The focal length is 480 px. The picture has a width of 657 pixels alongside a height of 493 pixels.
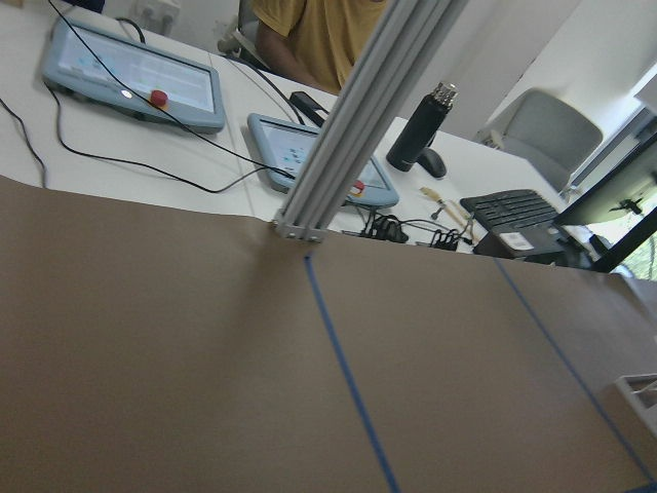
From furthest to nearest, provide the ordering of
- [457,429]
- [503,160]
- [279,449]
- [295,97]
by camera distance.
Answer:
[503,160] → [295,97] → [457,429] → [279,449]

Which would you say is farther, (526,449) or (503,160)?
(503,160)

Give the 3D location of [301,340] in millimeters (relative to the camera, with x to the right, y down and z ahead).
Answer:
(-30, 98, 513)

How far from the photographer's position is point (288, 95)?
3.838 feet

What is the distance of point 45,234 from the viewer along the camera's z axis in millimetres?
457

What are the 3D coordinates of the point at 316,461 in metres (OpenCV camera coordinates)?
(-0.011, 0.188, 0.423)

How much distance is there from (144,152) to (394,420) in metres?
0.57

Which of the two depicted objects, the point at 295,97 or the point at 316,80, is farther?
the point at 316,80

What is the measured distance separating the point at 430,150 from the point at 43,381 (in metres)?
1.08

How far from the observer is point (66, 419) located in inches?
13.97

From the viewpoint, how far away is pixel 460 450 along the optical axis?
1.665ft

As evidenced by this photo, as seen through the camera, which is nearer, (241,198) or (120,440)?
(120,440)

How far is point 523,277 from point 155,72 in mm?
781

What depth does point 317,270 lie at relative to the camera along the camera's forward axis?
604 mm

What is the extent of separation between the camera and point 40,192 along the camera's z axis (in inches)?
19.17

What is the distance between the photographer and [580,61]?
2244 mm

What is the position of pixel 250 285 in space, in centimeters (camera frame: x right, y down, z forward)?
(-8.7, 4.0, 53.5)

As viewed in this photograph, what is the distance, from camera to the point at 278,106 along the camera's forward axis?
1114mm

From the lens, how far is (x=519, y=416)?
588 mm

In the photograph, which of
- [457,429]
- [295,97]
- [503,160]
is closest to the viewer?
[457,429]

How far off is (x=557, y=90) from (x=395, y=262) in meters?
2.10

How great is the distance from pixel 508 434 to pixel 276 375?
291mm

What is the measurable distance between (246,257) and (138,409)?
22.3cm
